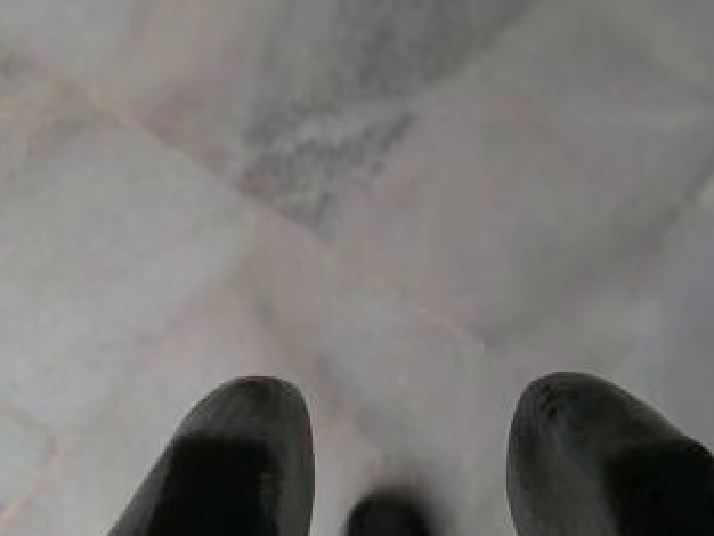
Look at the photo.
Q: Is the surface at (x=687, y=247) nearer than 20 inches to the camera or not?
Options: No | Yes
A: No
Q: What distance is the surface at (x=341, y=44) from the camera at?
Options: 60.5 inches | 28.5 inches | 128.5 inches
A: 28.5 inches
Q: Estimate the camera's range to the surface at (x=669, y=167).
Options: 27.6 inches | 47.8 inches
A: 27.6 inches
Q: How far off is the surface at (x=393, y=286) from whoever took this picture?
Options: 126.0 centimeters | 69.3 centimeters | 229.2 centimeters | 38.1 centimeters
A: 69.3 centimeters
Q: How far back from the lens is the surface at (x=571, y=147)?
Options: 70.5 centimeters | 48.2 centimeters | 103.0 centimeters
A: 70.5 centimeters
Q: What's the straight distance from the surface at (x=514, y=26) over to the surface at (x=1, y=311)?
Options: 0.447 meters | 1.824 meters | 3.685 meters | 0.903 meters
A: 0.447 meters
